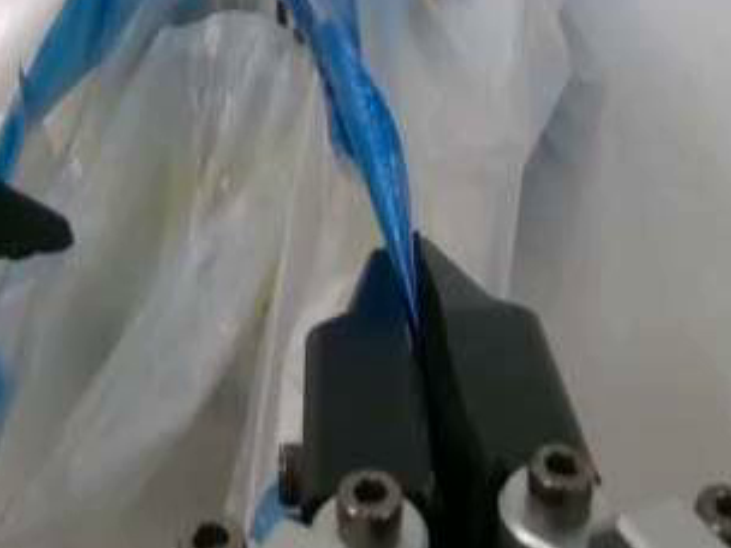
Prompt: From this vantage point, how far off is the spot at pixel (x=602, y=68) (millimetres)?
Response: 383 millimetres

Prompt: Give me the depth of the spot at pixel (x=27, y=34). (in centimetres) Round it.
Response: 35 centimetres

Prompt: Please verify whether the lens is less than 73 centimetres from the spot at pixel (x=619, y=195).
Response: yep

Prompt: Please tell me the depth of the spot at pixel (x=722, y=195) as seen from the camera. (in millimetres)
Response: 381 millimetres

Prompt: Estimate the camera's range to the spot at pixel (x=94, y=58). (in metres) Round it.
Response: 0.28 metres

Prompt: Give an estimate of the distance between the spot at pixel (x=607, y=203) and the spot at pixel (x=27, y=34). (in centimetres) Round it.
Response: 28 centimetres

